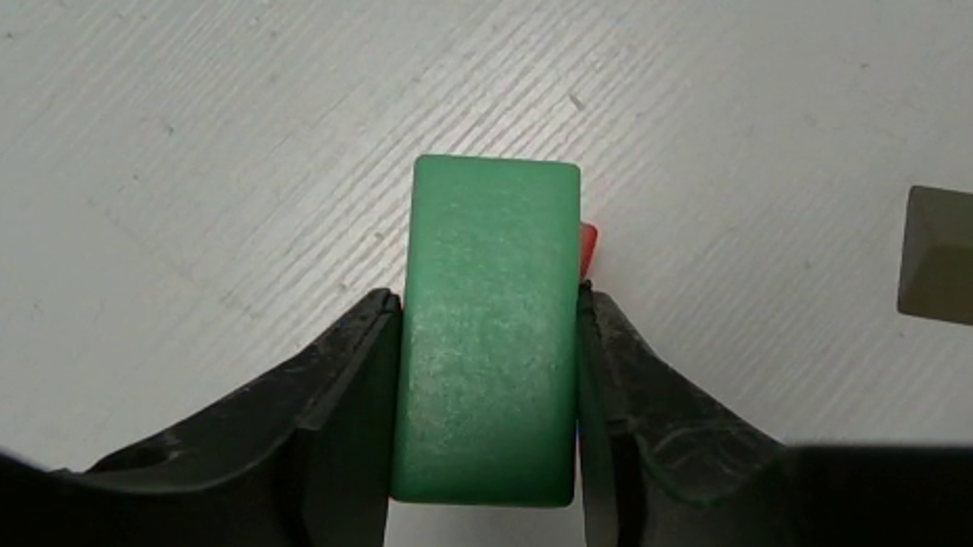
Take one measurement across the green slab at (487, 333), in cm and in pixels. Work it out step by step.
Physical span ≈ 5.8 cm
Edges: (482, 504), (494, 160)
Apparent span = √((494 − 482)² + (504 − 160)²) = 344 px
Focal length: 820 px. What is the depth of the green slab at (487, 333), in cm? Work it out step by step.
Depth = focal length × physical span / apparent span = 820 × 5.8 / 344 = 13.8 cm
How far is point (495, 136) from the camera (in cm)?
25.2
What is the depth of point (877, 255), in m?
0.247
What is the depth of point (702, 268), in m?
0.247
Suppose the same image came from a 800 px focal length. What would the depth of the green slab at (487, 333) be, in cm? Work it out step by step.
Depth = focal length × physical span / apparent span = 800 × 5.8 / 344 = 13.5 cm
